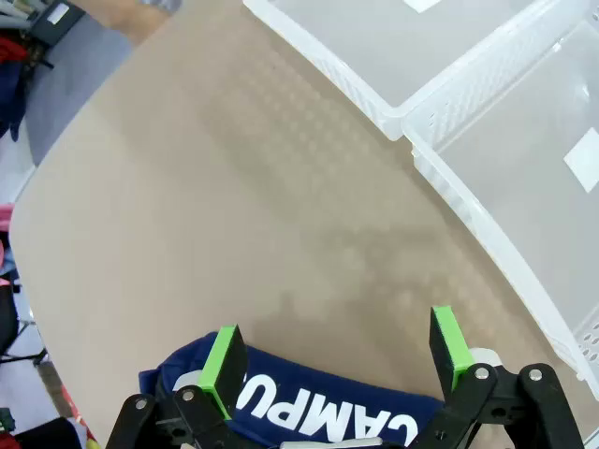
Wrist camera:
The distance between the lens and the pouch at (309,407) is 8.3 inches.
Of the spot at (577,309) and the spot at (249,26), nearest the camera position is the spot at (577,309).
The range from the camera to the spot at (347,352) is 9.4 inches.
